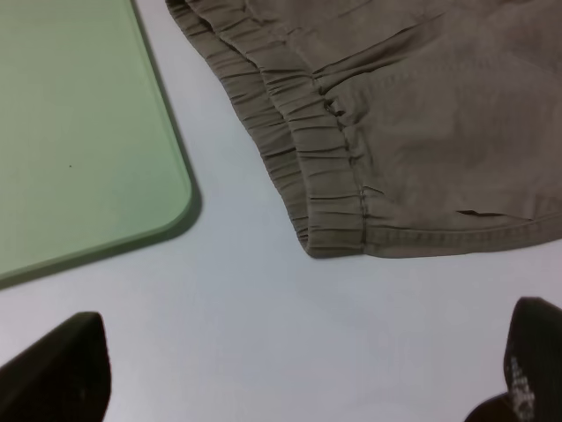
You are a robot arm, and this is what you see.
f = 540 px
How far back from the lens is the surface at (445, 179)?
40.7 cm.

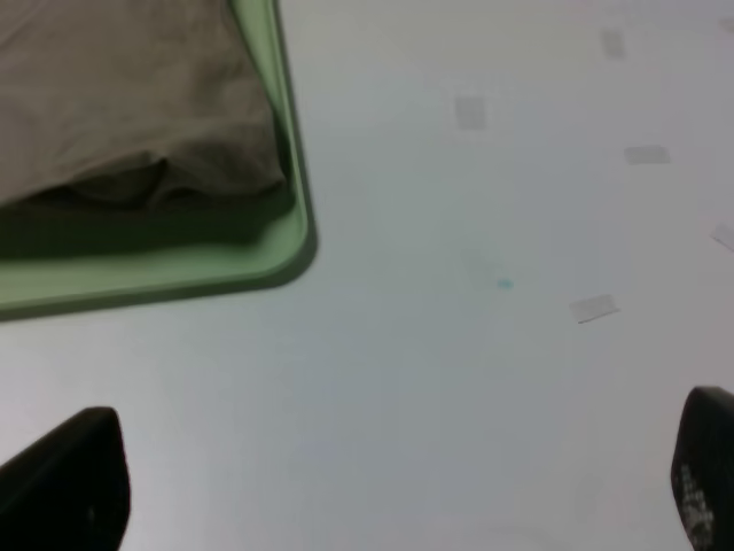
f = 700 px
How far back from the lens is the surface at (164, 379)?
36.2 cm.

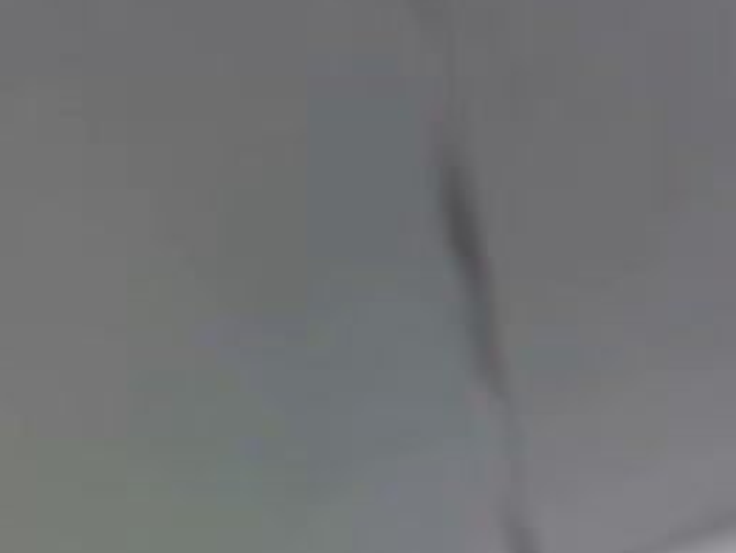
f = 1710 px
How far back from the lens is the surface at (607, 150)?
61.4 cm.

